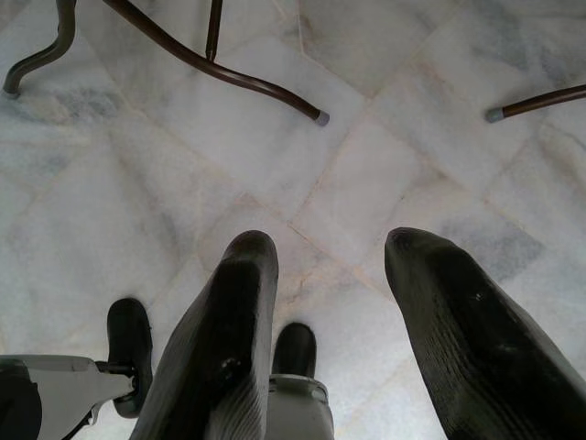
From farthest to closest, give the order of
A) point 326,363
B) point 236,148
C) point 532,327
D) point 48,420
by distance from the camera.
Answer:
point 236,148, point 326,363, point 48,420, point 532,327

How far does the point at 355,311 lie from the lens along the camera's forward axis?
663mm

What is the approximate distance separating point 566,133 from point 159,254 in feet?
2.676

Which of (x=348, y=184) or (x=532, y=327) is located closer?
(x=532, y=327)

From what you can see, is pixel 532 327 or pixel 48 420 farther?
pixel 48 420

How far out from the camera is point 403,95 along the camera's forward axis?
744 mm

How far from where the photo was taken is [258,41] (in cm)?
77.7

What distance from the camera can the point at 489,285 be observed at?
0.219 feet

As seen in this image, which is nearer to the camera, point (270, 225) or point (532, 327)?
point (532, 327)

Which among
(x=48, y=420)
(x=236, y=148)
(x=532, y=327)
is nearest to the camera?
(x=532, y=327)

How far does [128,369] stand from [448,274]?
0.624 meters

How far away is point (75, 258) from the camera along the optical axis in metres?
0.697

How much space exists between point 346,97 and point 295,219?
0.886 ft

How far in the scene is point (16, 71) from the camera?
2.224 ft

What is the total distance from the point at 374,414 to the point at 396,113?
1.831 feet

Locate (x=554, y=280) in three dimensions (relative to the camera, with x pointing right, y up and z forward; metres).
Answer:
(0.468, -0.114, 0.669)

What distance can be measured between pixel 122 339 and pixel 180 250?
17.8cm

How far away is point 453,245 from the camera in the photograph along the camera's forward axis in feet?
0.262

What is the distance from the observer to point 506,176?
70.6cm

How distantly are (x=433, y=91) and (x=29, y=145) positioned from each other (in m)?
0.824

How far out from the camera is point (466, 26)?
78.0cm

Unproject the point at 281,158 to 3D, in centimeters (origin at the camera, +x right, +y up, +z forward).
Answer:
(-2.6, 11.6, 72.2)

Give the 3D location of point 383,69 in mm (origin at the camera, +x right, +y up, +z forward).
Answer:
(181, 305, 758)
